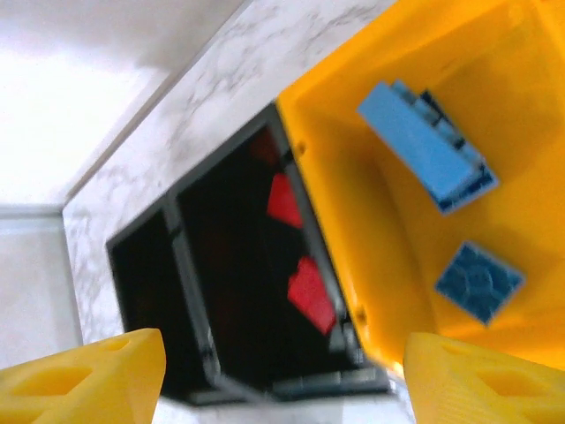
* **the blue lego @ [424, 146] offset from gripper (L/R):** right 6 cm
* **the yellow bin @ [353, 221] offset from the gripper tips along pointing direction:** 9 cm
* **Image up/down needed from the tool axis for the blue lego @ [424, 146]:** up
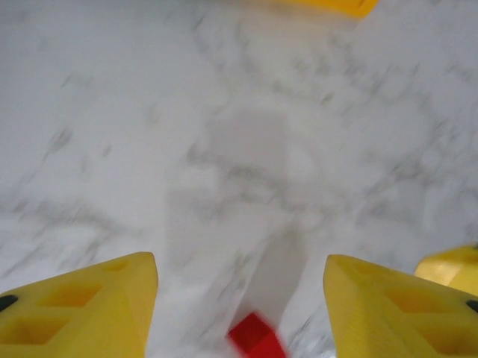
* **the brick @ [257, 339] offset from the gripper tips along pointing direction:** 6 cm
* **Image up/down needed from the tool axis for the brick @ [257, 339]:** down
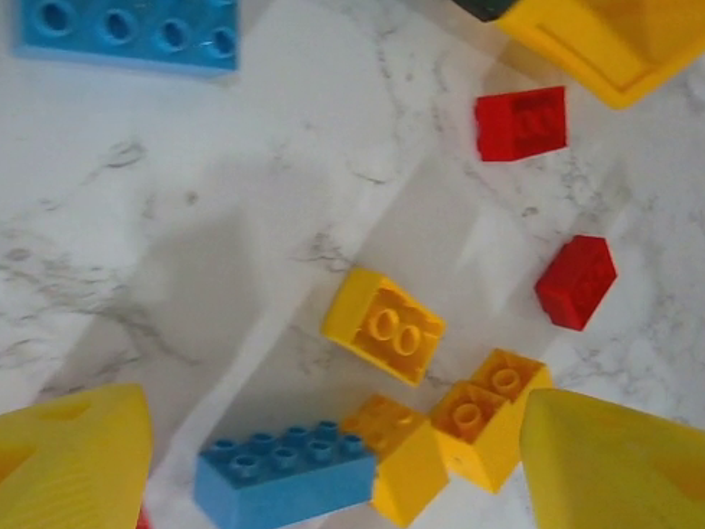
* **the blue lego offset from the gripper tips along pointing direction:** 6 cm
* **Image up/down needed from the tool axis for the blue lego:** down
